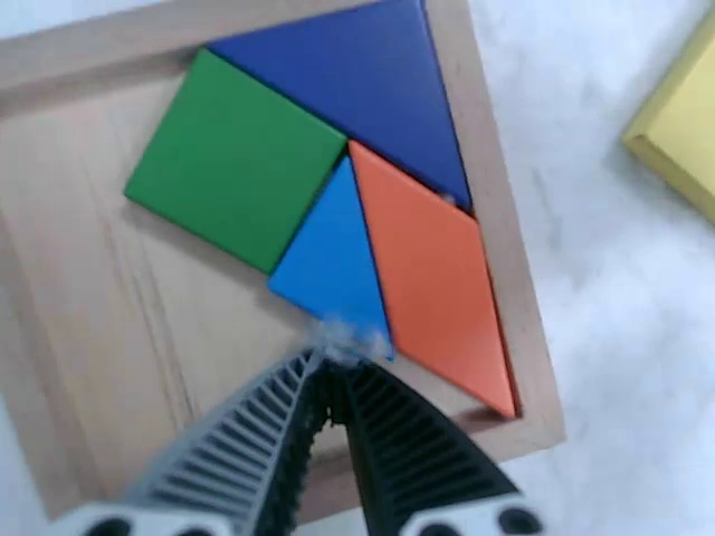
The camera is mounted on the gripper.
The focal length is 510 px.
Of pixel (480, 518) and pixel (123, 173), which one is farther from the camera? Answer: Pixel (123, 173), it's more distant.
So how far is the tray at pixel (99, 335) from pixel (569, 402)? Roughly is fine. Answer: Around 4 inches, point to point.
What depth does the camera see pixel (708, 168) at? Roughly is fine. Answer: Roughly 4 inches from the viewpoint.
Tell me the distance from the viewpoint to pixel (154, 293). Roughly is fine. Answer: Roughly 4 inches.
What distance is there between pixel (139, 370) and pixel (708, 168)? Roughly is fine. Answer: I'd say 5 inches.
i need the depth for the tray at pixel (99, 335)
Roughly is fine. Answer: The tray at pixel (99, 335) sits about 4 inches away.
